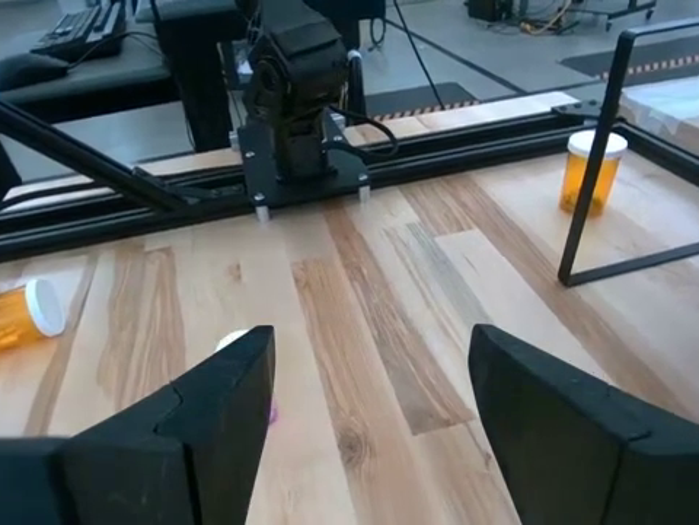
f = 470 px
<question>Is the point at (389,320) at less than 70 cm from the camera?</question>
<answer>yes</answer>
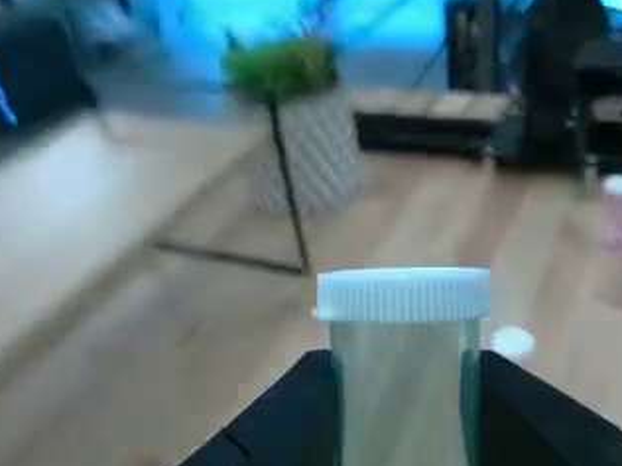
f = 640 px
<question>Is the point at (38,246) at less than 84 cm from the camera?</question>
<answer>yes</answer>
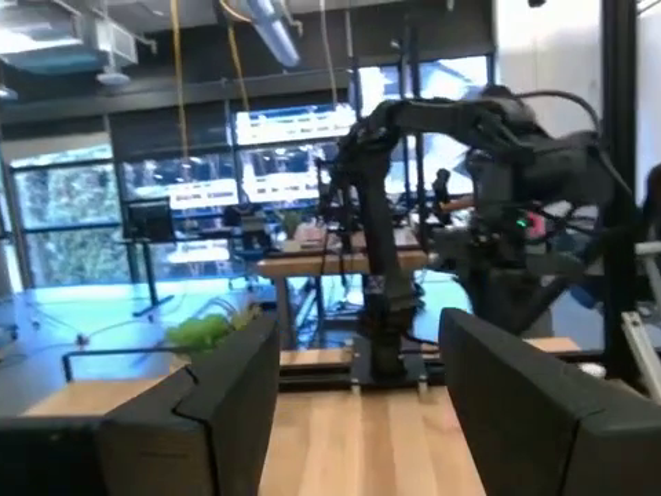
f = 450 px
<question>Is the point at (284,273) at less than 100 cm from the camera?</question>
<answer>no</answer>
